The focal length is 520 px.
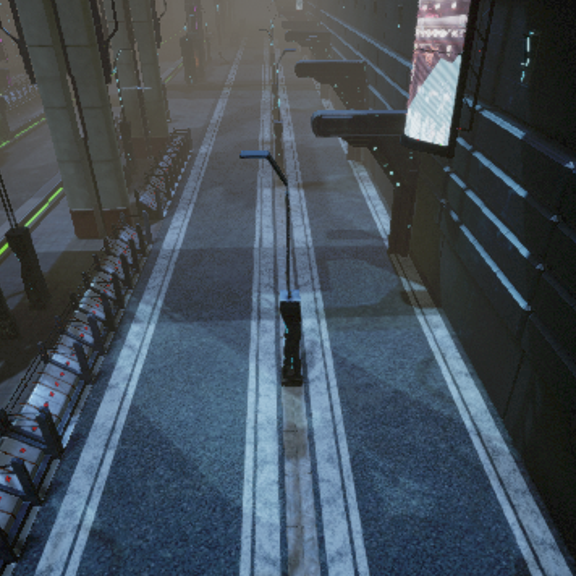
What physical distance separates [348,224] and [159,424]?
1300 centimetres

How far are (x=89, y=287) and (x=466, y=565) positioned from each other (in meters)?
12.5

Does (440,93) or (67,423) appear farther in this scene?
(440,93)

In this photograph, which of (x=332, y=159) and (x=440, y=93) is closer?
(x=440, y=93)

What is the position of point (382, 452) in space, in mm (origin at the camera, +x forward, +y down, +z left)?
(10867, 3592, -2061)

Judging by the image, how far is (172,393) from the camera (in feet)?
41.6

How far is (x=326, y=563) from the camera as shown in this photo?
8.64 metres

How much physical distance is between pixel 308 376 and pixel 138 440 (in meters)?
4.45

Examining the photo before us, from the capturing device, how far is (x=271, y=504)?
9754mm

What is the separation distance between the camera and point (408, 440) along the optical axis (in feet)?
36.6

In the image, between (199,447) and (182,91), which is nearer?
(199,447)

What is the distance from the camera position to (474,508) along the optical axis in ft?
31.3

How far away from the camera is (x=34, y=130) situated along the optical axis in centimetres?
4094

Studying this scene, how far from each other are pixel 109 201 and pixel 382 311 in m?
11.2

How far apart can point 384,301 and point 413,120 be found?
583 cm

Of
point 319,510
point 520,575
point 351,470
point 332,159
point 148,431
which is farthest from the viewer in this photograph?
point 332,159

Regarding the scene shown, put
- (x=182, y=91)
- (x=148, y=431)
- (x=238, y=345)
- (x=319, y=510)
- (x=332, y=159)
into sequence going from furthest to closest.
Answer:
(x=182, y=91) → (x=332, y=159) → (x=238, y=345) → (x=148, y=431) → (x=319, y=510)

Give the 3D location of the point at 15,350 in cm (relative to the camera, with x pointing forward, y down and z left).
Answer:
(1439, 177, 746)

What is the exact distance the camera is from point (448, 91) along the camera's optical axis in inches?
586

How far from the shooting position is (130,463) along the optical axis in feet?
35.2

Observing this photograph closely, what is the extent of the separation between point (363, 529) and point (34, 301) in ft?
39.5

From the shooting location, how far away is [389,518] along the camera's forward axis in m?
9.39

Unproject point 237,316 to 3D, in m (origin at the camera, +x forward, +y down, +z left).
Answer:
(15.78, 0.92, 1.53)
